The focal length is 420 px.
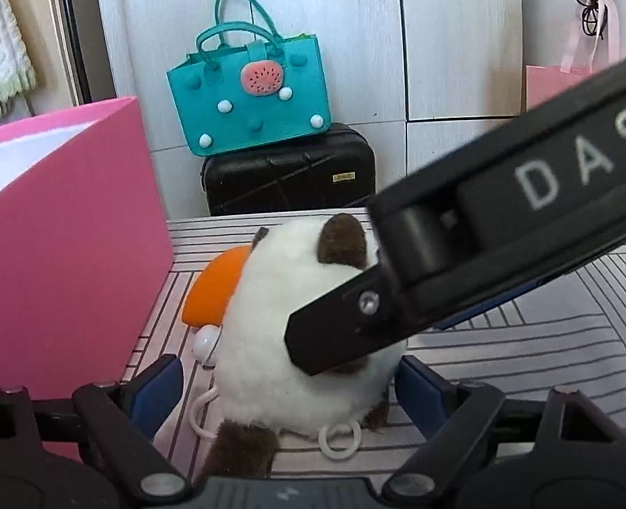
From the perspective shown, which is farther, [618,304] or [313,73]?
[313,73]

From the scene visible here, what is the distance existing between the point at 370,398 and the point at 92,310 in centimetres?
12.0

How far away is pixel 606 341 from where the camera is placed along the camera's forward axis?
18.5 centimetres

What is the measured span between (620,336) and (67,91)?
124.8 centimetres

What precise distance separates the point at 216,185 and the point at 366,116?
43.3 centimetres

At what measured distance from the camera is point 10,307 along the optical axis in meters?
0.110

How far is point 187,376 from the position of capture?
0.620 ft

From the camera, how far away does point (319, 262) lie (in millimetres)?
139

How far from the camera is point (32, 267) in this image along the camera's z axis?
0.124 meters

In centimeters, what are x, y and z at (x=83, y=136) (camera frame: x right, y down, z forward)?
(-9.8, -5.1, 15.8)

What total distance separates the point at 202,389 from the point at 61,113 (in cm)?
18.6

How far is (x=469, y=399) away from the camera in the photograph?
3.54 inches

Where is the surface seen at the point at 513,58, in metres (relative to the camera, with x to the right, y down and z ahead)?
(0.541, -0.522, 0.958)

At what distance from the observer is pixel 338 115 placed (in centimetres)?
100.9

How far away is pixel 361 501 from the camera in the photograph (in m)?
0.055

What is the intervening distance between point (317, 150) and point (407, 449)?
2.437 ft

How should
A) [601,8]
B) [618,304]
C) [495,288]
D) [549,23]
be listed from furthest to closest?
[549,23] → [601,8] → [618,304] → [495,288]

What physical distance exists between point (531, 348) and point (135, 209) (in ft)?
0.717

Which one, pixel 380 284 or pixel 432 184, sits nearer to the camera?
pixel 432 184

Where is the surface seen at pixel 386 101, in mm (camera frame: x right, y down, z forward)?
(185, -381, 1000)

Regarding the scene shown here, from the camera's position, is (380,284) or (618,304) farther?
(618,304)

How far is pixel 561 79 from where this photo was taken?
721mm

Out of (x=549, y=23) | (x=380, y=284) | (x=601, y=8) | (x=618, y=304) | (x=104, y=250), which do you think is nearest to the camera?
(x=380, y=284)
